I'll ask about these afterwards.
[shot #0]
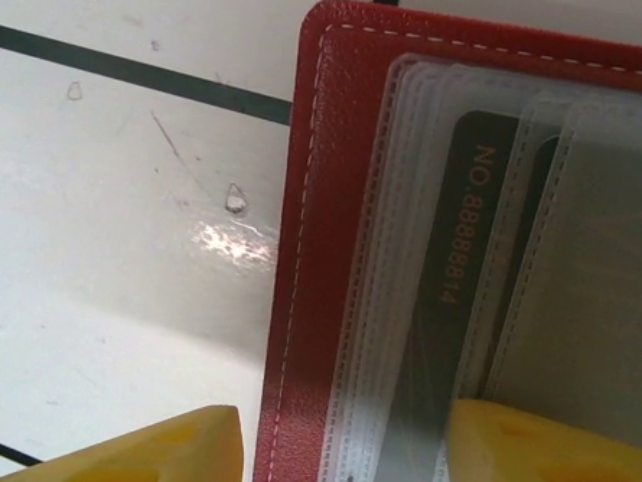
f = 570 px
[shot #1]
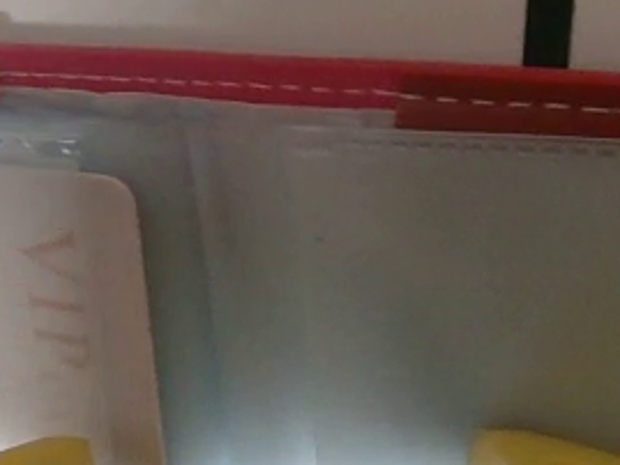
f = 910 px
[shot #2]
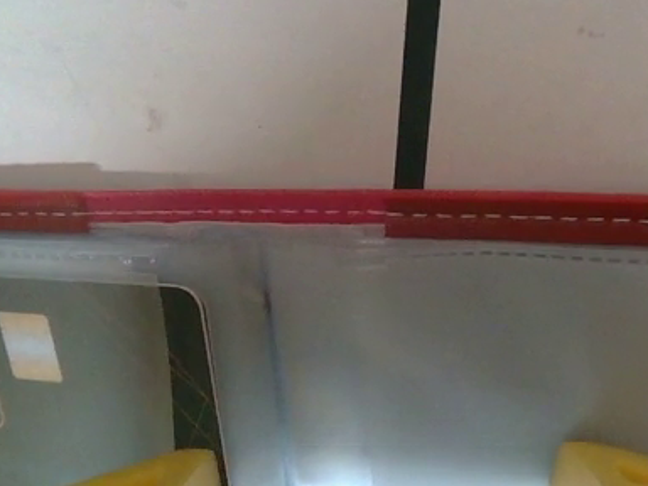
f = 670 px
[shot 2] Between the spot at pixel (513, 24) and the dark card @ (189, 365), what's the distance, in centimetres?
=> approximately 6.1 cm
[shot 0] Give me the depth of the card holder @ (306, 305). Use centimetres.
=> approximately 9.3 cm
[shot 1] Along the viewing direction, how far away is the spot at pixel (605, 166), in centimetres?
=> approximately 7.8 cm
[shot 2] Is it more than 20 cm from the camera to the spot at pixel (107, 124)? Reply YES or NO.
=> NO
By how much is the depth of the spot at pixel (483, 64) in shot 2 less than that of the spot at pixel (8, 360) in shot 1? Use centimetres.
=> 2.6 cm
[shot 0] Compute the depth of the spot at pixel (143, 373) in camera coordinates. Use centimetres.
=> approximately 12.1 cm
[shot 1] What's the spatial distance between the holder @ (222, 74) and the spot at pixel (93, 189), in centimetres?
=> approximately 1.8 cm
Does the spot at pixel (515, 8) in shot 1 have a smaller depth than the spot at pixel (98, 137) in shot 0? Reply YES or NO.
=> YES
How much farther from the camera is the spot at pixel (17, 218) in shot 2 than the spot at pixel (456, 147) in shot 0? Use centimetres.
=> 2.4 cm
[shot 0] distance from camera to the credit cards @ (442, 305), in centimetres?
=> approximately 8.4 cm
